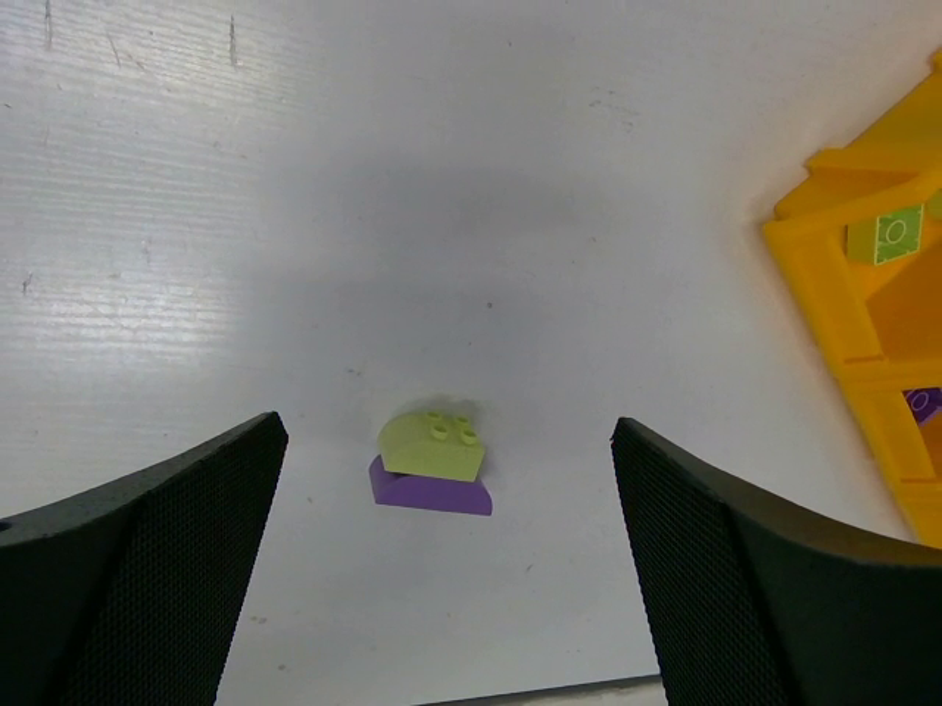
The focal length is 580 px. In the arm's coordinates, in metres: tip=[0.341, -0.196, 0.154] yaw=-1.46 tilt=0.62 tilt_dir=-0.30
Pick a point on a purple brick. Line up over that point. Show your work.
Purple brick: pixel (923, 400)
Spot straight below the gripper: (378, 302)
Offset right in the picture ≈ 0.354 m
Offset up in the picture ≈ -0.081 m
Picture right, in the arm's axes = (cos(yaw), sin(yaw)) = (cos(-1.46), sin(-1.46)) = (0.111, -0.994)
Picture up, in the arm's axes = (-sin(yaw), cos(yaw)) = (0.994, 0.111)
Move = offset right × picture right + offset up × picture up = 0.354 × (0.111, -0.994) + (-0.081) × (0.994, 0.111) = (-0.041, -0.361) m
Target = tip + move = (0.341, -0.196) + (-0.041, -0.361) = (0.300, -0.557) m
Distance to move = √((-0.041)² + (-0.361)²) = 0.363 m
Lined up to begin with (within 0.02 m)? 0.363 ≥ 0.02, so no
